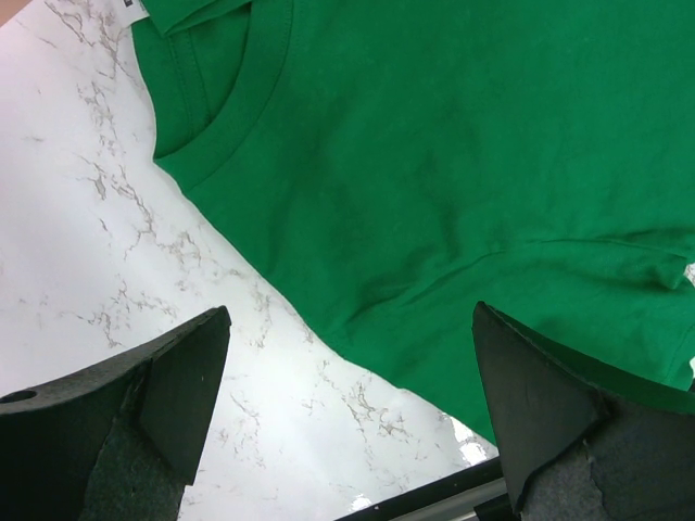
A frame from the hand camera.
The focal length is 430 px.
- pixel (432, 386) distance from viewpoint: 27.0 cm
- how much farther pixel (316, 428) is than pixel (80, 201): 4.8 cm
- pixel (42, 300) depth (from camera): 26.0 cm
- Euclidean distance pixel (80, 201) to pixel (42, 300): 7.2 cm
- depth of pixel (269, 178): 22.6 cm
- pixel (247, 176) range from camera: 22.5 cm
